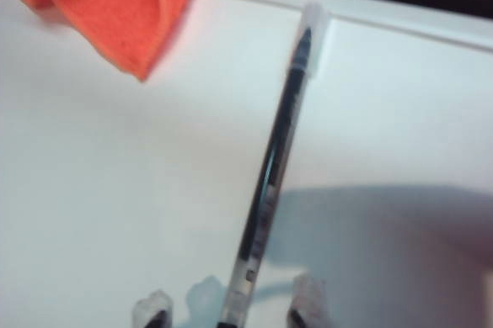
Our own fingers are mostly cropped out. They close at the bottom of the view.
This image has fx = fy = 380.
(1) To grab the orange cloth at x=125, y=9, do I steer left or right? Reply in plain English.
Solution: The lateral correction needed for the orange cloth at x=125, y=9 is to the left.
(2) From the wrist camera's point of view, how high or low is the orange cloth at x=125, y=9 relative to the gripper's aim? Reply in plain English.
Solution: The gripper's vertical error to the orange cloth at x=125, y=9, expressed in its own frame, is 1.8 inches up.
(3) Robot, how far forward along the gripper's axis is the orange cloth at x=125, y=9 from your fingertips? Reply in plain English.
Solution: Counting only the direction the gripper points, the orange cloth at x=125, y=9 is ahead of the jaw tips by 6.7 inches.
